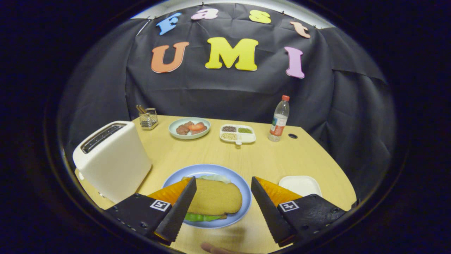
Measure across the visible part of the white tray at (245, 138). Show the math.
True span ≈ 16.2 cm
Edge pixels: (219, 133), (255, 136)
Span in pixels = √((255 - 219)² + (136 - 133)²) = 36 px
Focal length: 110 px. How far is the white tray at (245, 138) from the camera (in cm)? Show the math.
Distance = focal length × true span / span in pixels = 110 × 16.2 / 36 = 49.5 cm
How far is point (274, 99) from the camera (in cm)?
74.5
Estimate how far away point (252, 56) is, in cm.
61.3
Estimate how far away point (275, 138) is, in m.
0.486
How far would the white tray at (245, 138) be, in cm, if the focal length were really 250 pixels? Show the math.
Distance = focal length × true span / span in pixels = 250 × 16.2 / 36 = 112.5 cm
